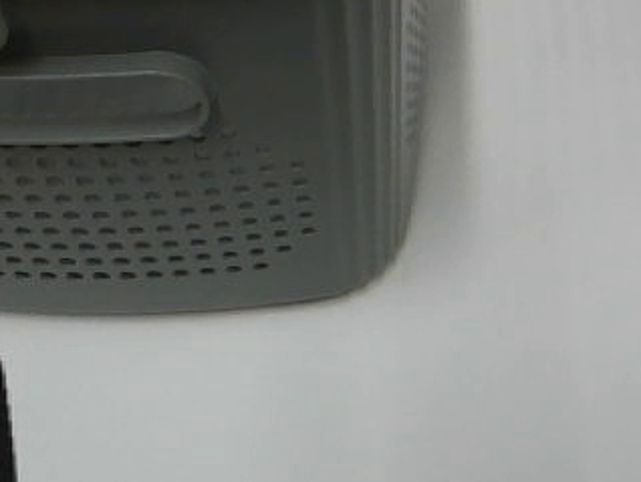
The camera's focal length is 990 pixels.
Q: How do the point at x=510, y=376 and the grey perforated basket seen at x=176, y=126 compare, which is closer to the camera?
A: the grey perforated basket seen at x=176, y=126
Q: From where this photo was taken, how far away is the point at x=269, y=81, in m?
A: 0.277 metres
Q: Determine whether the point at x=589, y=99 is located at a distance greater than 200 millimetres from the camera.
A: yes
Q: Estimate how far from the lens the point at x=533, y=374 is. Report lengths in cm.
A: 36.3 centimetres
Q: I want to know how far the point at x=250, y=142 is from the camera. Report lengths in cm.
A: 30.1 centimetres
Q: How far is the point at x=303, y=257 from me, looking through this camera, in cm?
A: 35.9 centimetres
